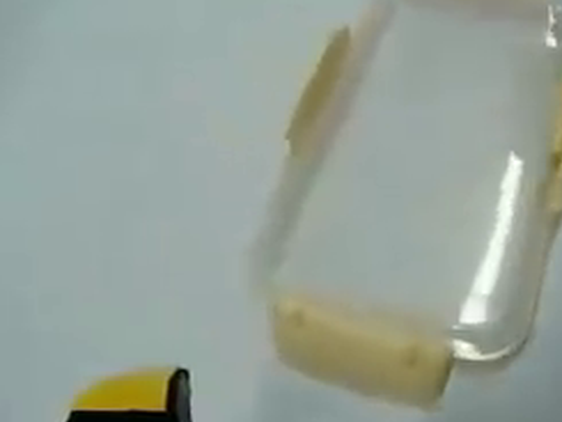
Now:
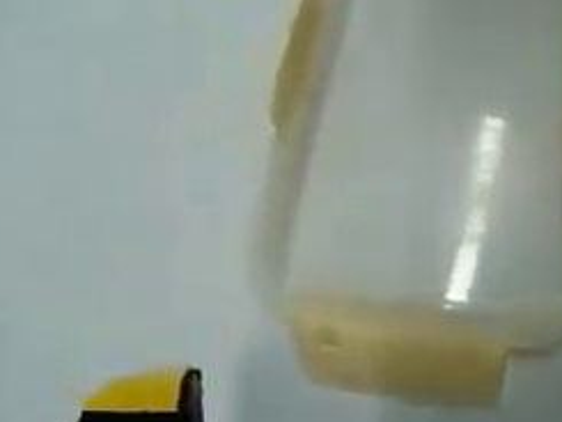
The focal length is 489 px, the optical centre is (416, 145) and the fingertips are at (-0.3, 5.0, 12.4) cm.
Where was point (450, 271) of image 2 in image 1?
[419, 289]
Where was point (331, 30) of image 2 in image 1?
[352, 73]
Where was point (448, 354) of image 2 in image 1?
[403, 355]
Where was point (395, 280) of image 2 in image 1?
[370, 290]
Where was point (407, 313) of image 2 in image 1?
[375, 316]
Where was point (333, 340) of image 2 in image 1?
[301, 323]
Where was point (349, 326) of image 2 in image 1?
[319, 315]
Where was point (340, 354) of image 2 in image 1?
[307, 338]
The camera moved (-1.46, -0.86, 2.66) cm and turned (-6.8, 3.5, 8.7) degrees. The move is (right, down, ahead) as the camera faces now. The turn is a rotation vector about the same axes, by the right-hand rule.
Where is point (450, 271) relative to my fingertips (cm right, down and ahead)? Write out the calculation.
Same point in image 1: (419, 289)
Lens distortion: small
With the camera's turn undone = (419, 289) rotated by (6.8, -3.5, -8.7) degrees = (406, 228)
Shift in x = 406 - 450 = -44 px
Pixels from centre = 406 - 416 = -10 px
Depth = (focal length * move right - pixels from centre * move ahead) / shift = (489 * (-1.46) - (-10) * 2.66) / (-44) = (-713.94 - (-26.6)) / (-44) = -687.34 / (-44) = 15.6 cm
Right of the camera = (x - centre x) * depth / focal length = (450 - 416) * 15.6 / 489 = 1.1 cm
Down from the camera = (y - centre y) * depth / focal length = (271 - 145) * 15.6 / 489 = 4.0 cm
Offset = (right, down, depth) - fingertips = (1.1, 4.0, 15.6) - (-0.3, 5.0, 12.4) = (1.4, -1.0, 3.2) cm
Is that point where the fingertips would close? no
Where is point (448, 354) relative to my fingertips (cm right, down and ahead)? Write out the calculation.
Same point in image 1: (403, 355)
Lens distortion: large, but it has little effect on this depth
With the camera's turn undone = (403, 355) rotated by (6.8, -3.5, -8.7) degrees = (401, 292)
Shift in y = 292 - 354 = -62 px
Pixels from centre = 292 - 145 = 147 px
Depth = (focal length * move down - pixels from centre * move ahead) / shift = (489 * (-0.86) - 147 * 2.66) / (-62) = (-420.54 - 391.02) / (-62) = -811.56 / (-62) = 13.1 cm
Right of the camera ≈ 0.9 cm
Down from the camera ≈ 6.0 cm
Offset = (right, down, depth) - fingertips = (0.9, 6.0, 13.1) - (-0.3, 5.0, 12.4) = (1.2, 1.0, 0.7) cm
Is that point where the fingertips would close? maybe
